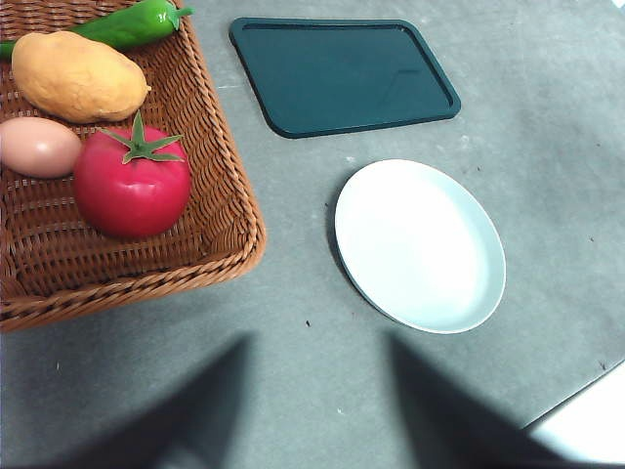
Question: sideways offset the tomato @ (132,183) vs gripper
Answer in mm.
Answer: About 122 millimetres left, I think.

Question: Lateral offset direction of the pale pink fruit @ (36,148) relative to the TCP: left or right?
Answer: For the pale pink fruit @ (36,148), it's left.

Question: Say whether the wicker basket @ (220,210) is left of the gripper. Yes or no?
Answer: yes

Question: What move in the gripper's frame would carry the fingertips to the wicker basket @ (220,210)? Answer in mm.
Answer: It's 79 millimetres left, 32 millimetres down and 226 millimetres forward in the gripper's frame.

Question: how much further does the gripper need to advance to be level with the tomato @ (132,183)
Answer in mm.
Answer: Close to 176 millimetres.

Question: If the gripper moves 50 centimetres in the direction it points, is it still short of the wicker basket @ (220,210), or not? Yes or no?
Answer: no

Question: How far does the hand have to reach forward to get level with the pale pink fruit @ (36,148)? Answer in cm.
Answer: About 20.9 centimetres along the axis.

